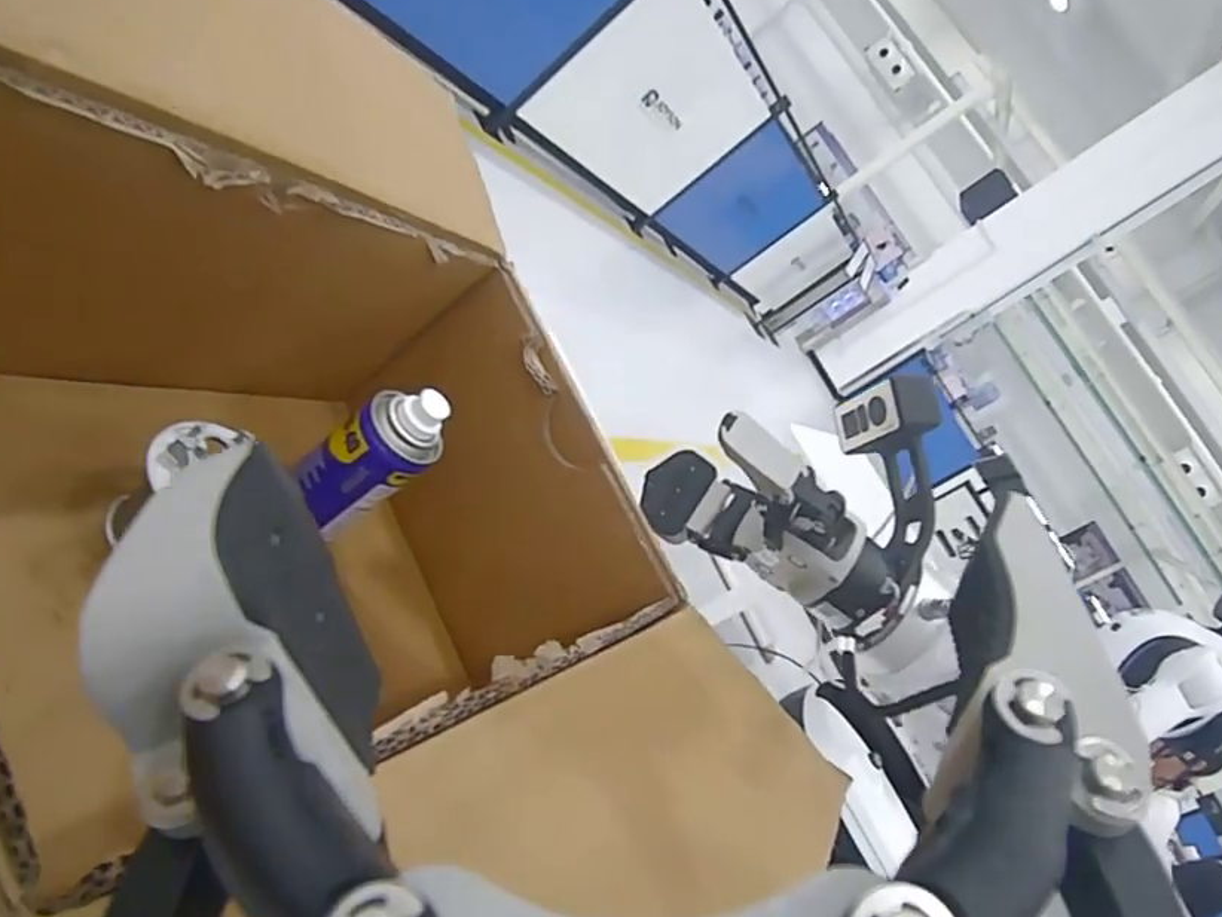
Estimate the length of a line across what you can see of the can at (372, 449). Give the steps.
Real size ≈ 4.2 cm
Opposite edges: (350, 419), (400, 487)
Size in the image = √((400 − 350)² + (487 − 419)²) = 84 px
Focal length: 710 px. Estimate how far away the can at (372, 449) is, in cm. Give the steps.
Depth = focal length × real size ÷ size in the image = 710 × 4.2 ÷ 84 = 35.5 cm
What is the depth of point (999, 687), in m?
0.08
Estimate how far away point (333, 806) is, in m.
0.07
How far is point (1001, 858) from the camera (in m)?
0.07
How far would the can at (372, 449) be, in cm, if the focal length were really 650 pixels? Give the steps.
Depth = focal length × real size ÷ size in the image = 650 × 4.2 ÷ 84 = 32.5 cm
